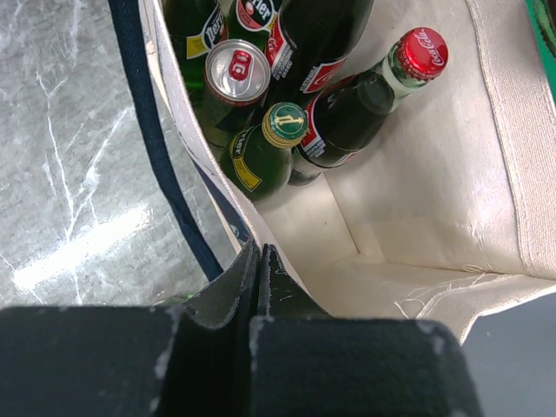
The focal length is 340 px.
The scene depth at the gold-capped green bottle at (283, 124) is 212 millimeters.
The scene depth at the can at (236, 70) is 265 millimeters.
The scene depth at the red-capped bottle at (421, 54) is 172 millimeters.
The scene depth at the surface at (115, 120) is 368 millimeters.
The scene depth at the surface at (307, 185) is 408 millimeters.
The scene depth at the surface at (440, 62) is 174 millimeters.
Measured in 3D, the distance from the gold-capped green bottle at (283, 124) to the red-capped bottle at (421, 54) is 85 millimeters.
The scene depth at the surface at (301, 102) is 299 millimeters.
